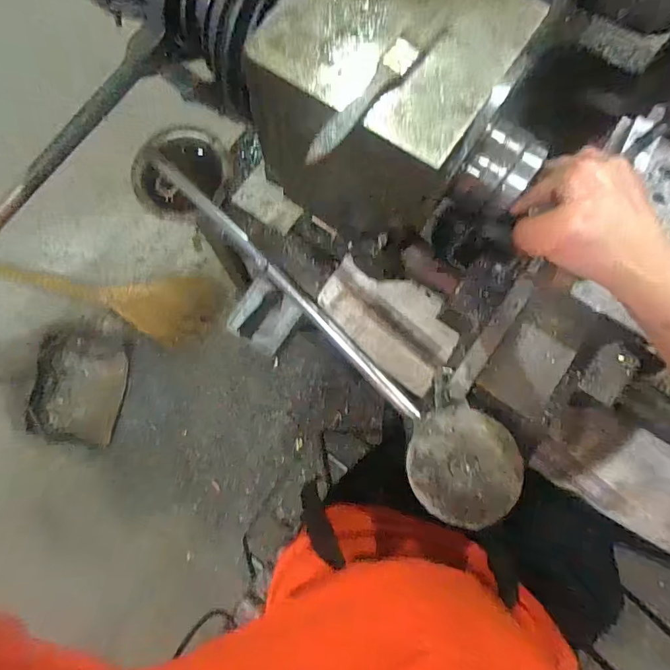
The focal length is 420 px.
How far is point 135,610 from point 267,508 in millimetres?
434

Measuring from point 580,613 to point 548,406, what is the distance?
0.311 metres

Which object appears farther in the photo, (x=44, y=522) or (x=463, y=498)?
(x=44, y=522)

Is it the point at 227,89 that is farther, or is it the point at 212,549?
the point at 212,549

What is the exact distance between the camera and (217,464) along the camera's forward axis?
1.263 m

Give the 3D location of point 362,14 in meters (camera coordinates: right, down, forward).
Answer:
(0.019, -0.242, 0.320)

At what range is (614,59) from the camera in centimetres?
68.7

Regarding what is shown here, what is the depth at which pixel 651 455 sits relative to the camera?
1.759ft

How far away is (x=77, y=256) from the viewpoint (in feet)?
4.367

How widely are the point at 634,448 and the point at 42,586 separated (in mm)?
1384

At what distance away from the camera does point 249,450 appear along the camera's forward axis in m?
1.275

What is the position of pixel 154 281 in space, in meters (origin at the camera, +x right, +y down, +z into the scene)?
(-0.593, -0.174, 1.327)

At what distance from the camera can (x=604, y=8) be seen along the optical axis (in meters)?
0.505

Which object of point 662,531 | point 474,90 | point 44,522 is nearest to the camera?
point 474,90

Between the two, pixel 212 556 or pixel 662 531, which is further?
pixel 212 556

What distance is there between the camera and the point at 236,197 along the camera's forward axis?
0.621m

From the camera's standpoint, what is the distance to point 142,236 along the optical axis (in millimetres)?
1326

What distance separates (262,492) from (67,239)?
40.43 inches

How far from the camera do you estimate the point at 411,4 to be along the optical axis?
0.322m

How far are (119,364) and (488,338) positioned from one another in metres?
1.224

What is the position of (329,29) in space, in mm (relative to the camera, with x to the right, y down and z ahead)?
(-6, -229, 316)

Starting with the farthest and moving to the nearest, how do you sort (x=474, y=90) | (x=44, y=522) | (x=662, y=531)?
1. (x=44, y=522)
2. (x=662, y=531)
3. (x=474, y=90)

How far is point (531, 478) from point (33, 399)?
4.328 feet
